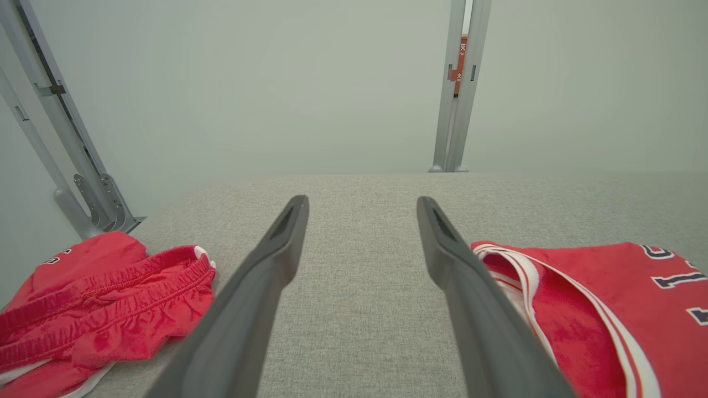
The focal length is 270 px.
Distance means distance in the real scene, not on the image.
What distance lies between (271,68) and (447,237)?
67.4 centimetres

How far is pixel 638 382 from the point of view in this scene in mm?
138

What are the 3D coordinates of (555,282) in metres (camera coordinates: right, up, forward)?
(0.151, -0.069, 0.197)

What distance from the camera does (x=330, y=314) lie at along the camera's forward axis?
8.73 inches

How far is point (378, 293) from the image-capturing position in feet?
0.776

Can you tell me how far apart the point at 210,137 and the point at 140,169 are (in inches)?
10.52

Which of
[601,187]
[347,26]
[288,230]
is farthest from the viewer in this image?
[347,26]

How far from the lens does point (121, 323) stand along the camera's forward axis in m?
0.193

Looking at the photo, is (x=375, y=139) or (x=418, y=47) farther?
(x=375, y=139)

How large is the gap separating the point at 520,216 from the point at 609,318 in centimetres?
16.2

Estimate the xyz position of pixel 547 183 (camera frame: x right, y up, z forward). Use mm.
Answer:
(291, 9, 398)

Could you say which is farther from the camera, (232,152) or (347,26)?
(232,152)

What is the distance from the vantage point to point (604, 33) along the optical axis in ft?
1.863

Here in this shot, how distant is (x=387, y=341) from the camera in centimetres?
20.1

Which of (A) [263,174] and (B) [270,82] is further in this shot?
(A) [263,174]

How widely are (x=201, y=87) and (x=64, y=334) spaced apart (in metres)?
0.627

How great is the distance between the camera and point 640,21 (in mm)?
550

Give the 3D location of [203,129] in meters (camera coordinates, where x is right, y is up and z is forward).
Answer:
(-0.404, 0.163, 0.722)

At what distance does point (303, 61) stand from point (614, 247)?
0.639 meters

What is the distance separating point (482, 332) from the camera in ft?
0.201

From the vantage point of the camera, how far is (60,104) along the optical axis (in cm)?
67.9

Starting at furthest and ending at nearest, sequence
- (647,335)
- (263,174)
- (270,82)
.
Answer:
(263,174) → (270,82) → (647,335)

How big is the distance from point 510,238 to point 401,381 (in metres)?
0.192
